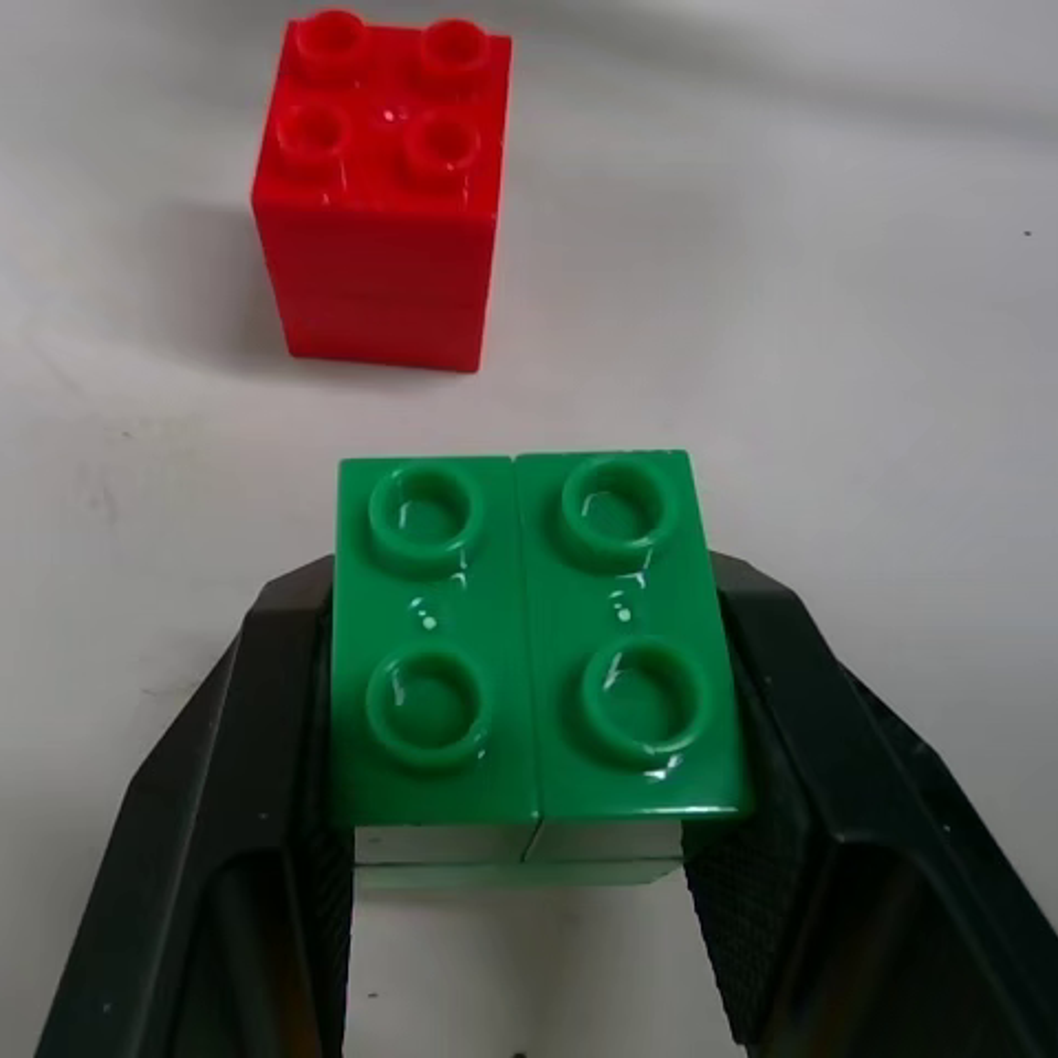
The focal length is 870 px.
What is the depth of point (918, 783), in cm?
6.1
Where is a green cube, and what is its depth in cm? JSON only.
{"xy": [433, 715], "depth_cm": 7.1}
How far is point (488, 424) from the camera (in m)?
0.14
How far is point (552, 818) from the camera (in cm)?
6.7
